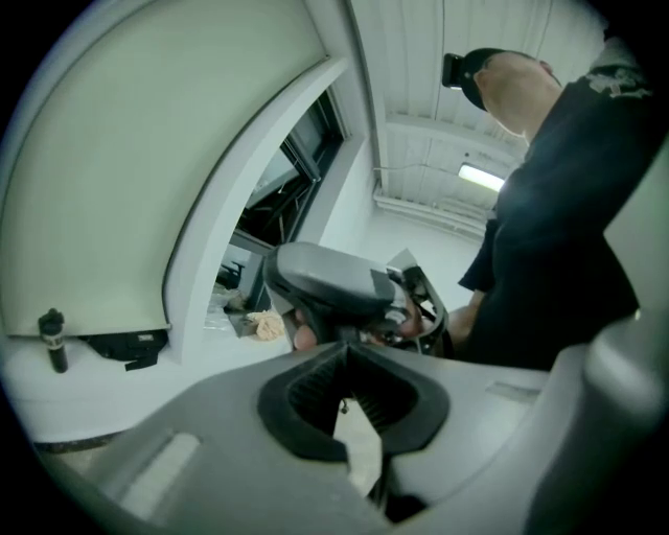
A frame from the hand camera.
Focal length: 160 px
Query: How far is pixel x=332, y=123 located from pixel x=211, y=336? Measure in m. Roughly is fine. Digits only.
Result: 1.95
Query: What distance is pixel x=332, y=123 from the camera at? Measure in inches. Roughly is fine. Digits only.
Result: 48
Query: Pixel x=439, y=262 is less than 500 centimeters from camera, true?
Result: yes
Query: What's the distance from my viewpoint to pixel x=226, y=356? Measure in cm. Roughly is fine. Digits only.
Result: 67
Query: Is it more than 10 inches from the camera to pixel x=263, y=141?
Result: yes
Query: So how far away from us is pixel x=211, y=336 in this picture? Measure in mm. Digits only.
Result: 676
